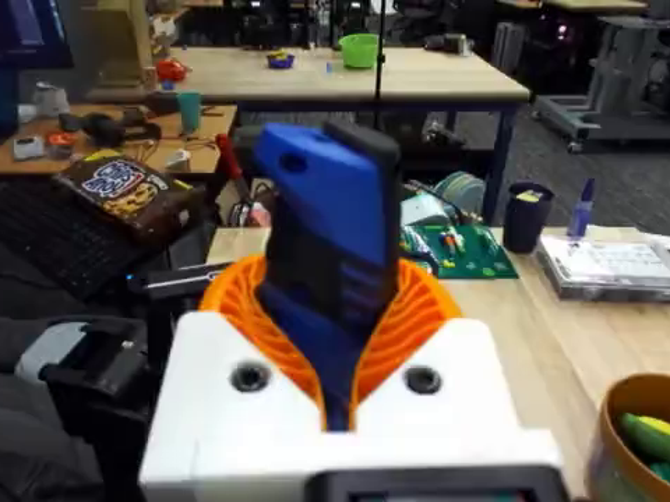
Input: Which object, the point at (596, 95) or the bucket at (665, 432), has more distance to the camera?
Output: point at (596, 95)
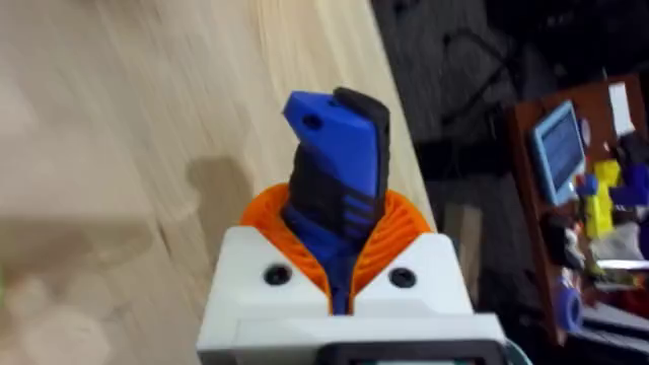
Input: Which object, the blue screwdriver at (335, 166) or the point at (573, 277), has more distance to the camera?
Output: point at (573, 277)
